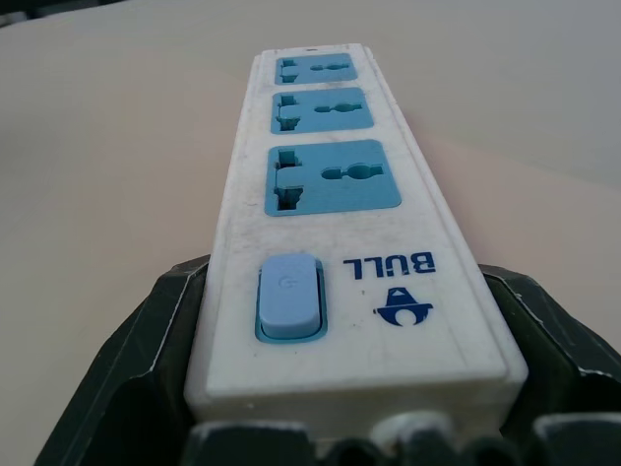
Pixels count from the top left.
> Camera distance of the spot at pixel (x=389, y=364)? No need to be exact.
Depth: 63 mm.
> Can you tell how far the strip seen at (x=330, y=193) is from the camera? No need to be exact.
I'd say 96 mm.
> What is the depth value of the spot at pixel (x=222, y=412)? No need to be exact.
61 mm or so.
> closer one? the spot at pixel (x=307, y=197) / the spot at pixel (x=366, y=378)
That would be the spot at pixel (x=366, y=378).
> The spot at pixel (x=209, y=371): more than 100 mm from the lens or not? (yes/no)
no
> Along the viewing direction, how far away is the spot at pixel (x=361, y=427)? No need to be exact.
Estimated at 66 mm.
